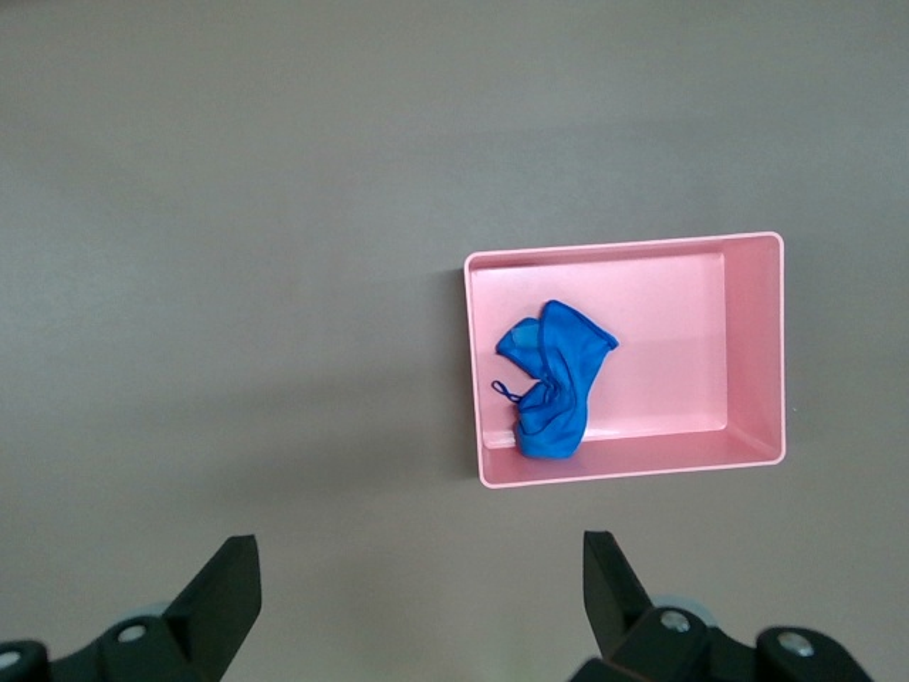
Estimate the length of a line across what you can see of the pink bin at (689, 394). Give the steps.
Real size: about 33.3 cm
Edge pixels: (473, 371), (783, 349)
Size in pixels = sqrt((783 - 473)^2 + (371 - 349)^2) = 311 px
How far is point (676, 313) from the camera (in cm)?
64.7
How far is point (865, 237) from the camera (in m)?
0.64
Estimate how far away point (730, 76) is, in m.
0.62
